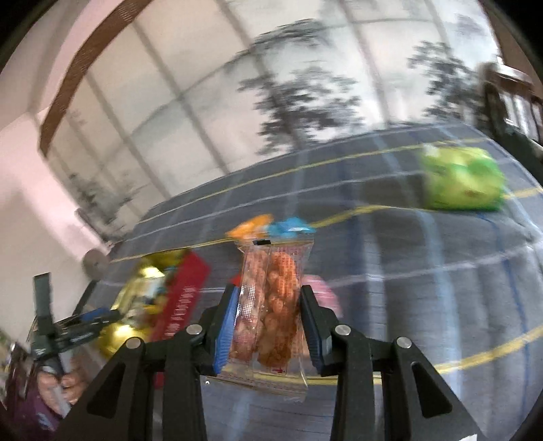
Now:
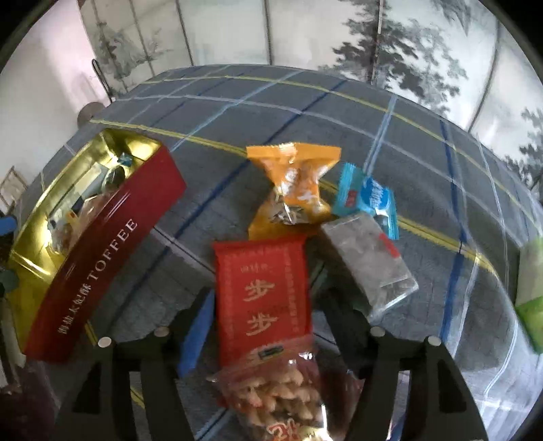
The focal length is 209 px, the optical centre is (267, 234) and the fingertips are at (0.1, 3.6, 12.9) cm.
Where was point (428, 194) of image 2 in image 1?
[327, 202]
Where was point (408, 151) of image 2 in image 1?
[314, 186]
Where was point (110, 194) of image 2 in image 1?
[170, 287]
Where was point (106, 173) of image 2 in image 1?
[160, 280]
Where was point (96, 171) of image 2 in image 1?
[152, 281]
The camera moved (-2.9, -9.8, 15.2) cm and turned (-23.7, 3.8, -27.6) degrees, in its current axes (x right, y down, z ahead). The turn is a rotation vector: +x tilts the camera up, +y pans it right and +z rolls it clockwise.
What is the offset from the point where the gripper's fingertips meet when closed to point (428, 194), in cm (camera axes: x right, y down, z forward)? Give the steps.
Match in image 1: (327, 202)
Lens distortion: too large to triangulate
Depth ~ 15.7 cm
Right of the camera ~ 15.7 cm
Down from the camera ~ -3.9 cm
From the fingertips = (right, down, depth) - fingertips = (15.7, -3.9, 15.7) - (0.1, 3.6, 12.9) = (15.6, -7.5, 2.8) cm
Between the fingers? no
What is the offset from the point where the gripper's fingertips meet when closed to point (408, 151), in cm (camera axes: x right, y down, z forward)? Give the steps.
Match in image 1: (314, 186)
Lens distortion: too large to triangulate
Depth ~ 19.3 cm
Right of the camera ~ 16.9 cm
Down from the camera ~ -9.9 cm
From the fingertips = (right, down, depth) - fingertips = (16.9, -9.9, 19.3) - (0.1, 3.6, 12.9) = (16.8, -13.5, 6.4) cm
Between the fingers? no
